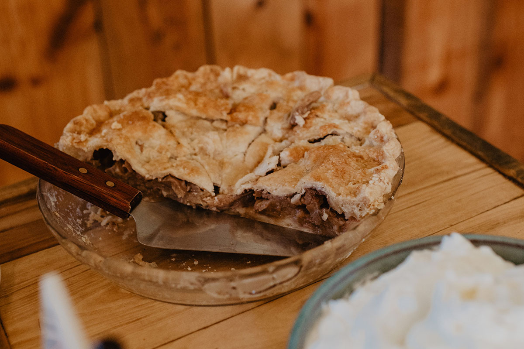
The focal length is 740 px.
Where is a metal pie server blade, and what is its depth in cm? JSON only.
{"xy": [215, 231], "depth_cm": 51.1}
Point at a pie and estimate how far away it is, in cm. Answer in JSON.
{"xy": [246, 146], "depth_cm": 56.0}
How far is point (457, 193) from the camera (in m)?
0.540
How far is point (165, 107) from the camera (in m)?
0.578
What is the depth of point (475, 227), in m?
0.506
